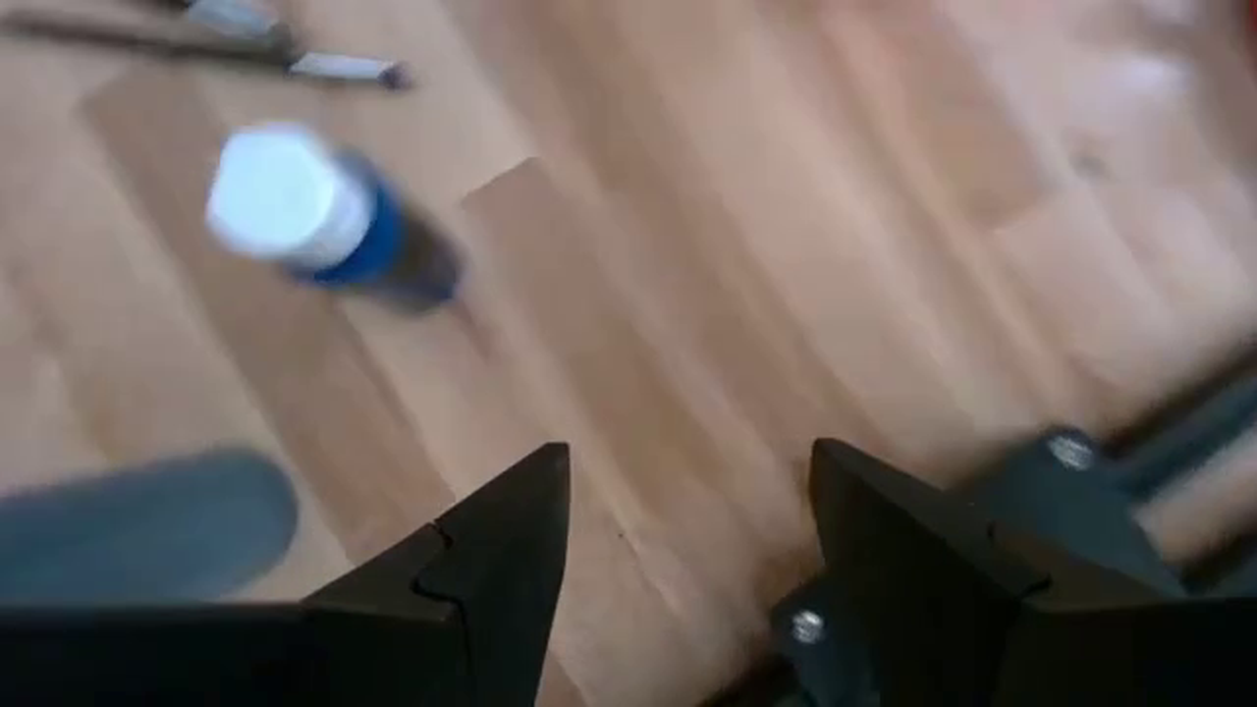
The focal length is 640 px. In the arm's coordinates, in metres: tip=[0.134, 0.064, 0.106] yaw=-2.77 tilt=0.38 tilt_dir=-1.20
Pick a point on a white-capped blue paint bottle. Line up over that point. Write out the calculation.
White-capped blue paint bottle: pixel (307, 213)
Going straight down, the gripper lands at: (671, 415)
Offset right in the picture ≈ -0.080 m
Offset up in the picture ≈ 0.049 m
Picture right, in the arm's axes = (cos(yaw), sin(yaw)) = (cos(-2.77), sin(-2.77)) = (-0.932, -0.363)
Picture up, in the arm's axes = (-sin(yaw), cos(yaw)) = (0.363, -0.932)
Move = offset right × picture right + offset up × picture up = -0.080 × (-0.932, -0.363) + 0.049 × (0.363, -0.932) = (0.092, -0.017) m
Target = tip + move = (0.134, 0.064) + (0.092, -0.017) = (0.226, 0.047) m
Length of the move = √(0.092² + (-0.017)²) = 0.094 m
Lined up before moving (within 0.02 m)? 0.094 ≥ 0.02, so no
